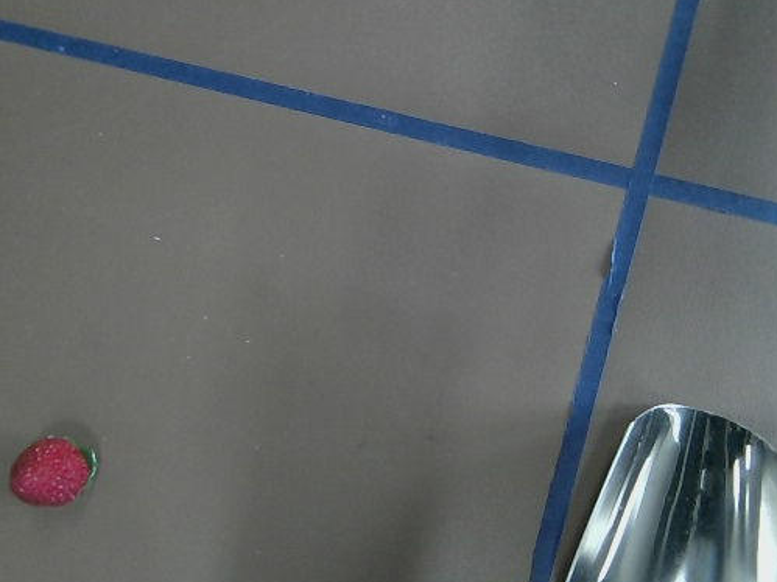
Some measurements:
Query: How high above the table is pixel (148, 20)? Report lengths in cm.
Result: ~0.0 cm
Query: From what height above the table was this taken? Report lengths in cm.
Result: ~33.2 cm
